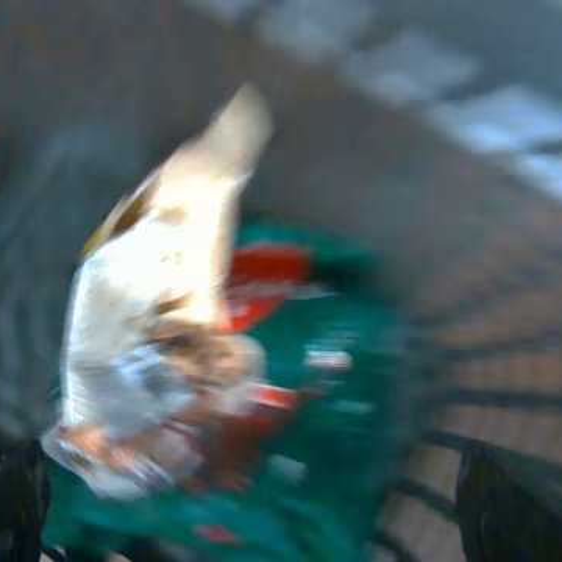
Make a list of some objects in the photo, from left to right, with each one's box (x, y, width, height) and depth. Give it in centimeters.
1. crumpled plastic wrapper: [42, 86, 230, 414]; 28.3 cm
2. green snack bag: [44, 223, 354, 339]; 33.6 cm

